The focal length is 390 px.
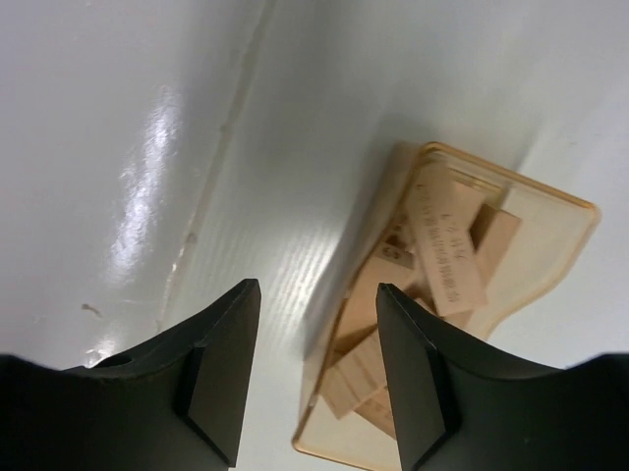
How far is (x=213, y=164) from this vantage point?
0.204 meters

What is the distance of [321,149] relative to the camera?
205mm

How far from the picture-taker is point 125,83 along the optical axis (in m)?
0.189

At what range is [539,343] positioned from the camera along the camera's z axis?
0.246m

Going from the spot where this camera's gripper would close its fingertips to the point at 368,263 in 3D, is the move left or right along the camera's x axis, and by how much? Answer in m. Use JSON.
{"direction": "right", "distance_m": 0.028}

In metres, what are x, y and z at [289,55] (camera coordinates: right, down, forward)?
(-0.016, -0.092, 0.191)

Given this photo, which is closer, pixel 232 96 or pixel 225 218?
pixel 232 96

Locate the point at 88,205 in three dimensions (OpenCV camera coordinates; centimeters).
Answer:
(-12.6, -1.9, 20.8)

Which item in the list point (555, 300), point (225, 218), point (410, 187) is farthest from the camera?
point (555, 300)

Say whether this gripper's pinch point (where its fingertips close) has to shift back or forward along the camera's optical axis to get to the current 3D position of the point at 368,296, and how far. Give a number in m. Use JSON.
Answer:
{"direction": "forward", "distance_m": 0.058}

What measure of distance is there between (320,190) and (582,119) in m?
0.144

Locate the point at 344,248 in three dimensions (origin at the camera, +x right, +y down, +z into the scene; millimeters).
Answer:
(13, 5, 223)

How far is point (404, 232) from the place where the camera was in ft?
0.654

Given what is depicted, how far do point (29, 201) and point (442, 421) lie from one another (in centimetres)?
23.1

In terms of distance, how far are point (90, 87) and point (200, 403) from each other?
0.176 m

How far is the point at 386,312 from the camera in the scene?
0.451ft

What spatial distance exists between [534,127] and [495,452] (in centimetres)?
19.3

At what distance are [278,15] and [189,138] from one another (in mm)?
75

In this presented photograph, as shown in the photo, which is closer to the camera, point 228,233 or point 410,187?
point 410,187

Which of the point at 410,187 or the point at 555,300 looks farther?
the point at 555,300

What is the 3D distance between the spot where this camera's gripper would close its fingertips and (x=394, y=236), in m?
0.073

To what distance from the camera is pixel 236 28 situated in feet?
0.599

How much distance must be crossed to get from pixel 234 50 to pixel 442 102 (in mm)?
108

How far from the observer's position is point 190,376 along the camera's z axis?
0.262ft

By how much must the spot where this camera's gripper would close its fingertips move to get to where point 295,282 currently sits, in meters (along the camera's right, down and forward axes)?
(-0.013, 0.003, 0.080)

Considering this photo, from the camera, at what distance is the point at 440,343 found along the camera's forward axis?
8.8 centimetres

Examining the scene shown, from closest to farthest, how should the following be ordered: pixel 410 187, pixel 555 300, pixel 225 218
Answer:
pixel 410 187
pixel 225 218
pixel 555 300
